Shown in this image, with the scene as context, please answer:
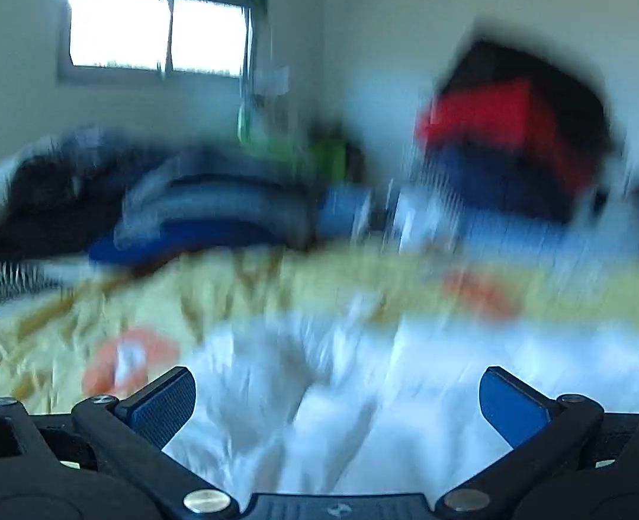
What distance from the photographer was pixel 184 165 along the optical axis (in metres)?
0.589

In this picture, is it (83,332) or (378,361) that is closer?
(378,361)

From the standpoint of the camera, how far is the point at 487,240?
0.778m

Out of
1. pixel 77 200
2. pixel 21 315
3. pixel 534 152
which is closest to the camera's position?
pixel 21 315

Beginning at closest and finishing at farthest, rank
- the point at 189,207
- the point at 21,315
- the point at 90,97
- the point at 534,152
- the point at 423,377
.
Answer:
the point at 423,377, the point at 21,315, the point at 189,207, the point at 534,152, the point at 90,97

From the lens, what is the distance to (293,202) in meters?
0.612

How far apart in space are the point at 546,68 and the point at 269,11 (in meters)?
1.530

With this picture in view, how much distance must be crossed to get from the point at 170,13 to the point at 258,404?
211.1 centimetres

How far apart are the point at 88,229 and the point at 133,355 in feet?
1.261

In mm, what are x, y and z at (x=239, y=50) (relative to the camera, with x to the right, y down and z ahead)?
(-441, -1132, 2187)

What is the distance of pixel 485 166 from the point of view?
1.420 metres

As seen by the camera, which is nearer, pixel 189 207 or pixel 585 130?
pixel 189 207

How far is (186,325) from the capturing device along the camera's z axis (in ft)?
1.218

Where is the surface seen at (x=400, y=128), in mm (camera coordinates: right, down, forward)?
(440, -724, 2350)

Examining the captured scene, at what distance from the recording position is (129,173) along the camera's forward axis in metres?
0.687

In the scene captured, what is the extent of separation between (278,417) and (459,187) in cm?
135.3

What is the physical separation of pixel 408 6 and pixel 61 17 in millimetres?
1786

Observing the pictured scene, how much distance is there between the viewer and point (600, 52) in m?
1.604

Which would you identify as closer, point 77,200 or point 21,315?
point 21,315

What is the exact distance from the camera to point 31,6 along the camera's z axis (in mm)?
1262

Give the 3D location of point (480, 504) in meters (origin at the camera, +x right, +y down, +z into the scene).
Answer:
(0.024, 0.037, 0.057)

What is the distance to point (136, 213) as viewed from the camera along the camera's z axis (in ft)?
1.876

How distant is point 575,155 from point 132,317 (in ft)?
5.293
